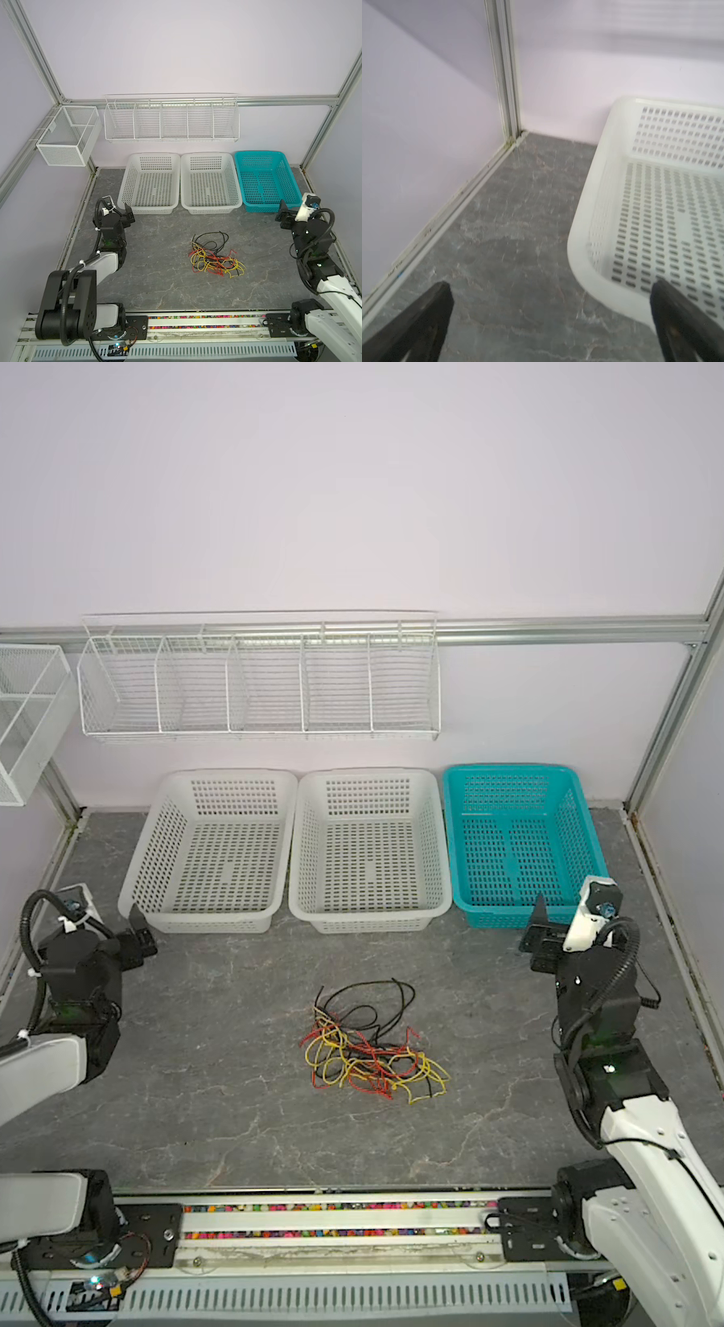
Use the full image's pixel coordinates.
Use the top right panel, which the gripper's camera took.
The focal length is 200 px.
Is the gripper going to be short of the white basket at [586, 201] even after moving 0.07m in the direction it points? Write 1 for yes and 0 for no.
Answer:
1
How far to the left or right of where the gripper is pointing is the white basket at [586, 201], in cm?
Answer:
3.8cm to the right.
